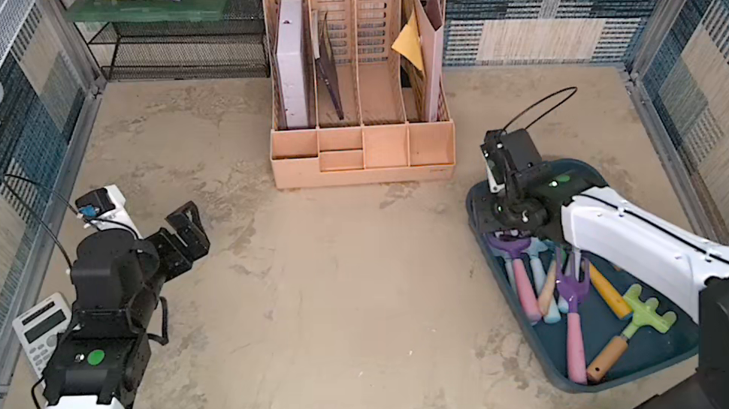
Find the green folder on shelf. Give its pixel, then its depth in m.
(198, 4), 1.032 m
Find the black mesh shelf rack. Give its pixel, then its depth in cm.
(232, 46), 122.8 cm
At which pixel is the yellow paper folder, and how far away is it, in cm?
(407, 46), 91.2 cm
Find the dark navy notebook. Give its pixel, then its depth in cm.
(322, 58), 101.2 cm
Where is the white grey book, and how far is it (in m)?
(291, 51), 0.970 m
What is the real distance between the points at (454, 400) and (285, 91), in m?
0.575
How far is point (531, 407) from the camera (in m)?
0.813
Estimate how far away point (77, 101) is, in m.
1.231
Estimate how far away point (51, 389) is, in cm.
52.7
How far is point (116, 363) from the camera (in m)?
0.544
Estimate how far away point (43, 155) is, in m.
1.084
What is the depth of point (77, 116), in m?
1.227
